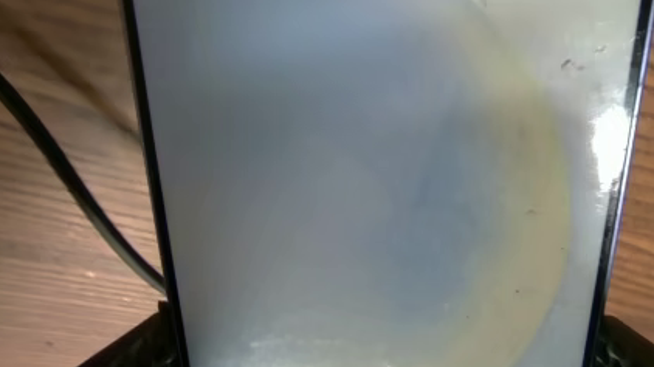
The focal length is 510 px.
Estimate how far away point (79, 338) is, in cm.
22.2
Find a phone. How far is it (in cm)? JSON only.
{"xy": [389, 31], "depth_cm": 7.1}
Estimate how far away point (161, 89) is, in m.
0.074
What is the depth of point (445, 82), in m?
0.074
